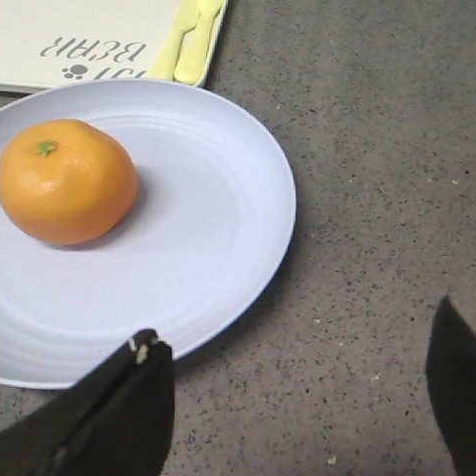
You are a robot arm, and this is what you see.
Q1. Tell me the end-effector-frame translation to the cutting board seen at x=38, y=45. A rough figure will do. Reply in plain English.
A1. From the current fingertip position, the cutting board is reached by moving 22 centimeters left, 7 centimeters up and 34 centimeters forward.

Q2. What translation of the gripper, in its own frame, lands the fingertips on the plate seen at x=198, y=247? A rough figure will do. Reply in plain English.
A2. The fingertips will meet the plate seen at x=198, y=247 after a gripper-frame move of 6 centimeters left, 5 centimeters down and 18 centimeters forward.

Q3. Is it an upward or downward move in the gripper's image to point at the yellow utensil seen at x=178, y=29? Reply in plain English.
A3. To point right at the yellow utensil seen at x=178, y=29, the image-frame shift for the gripper is up.

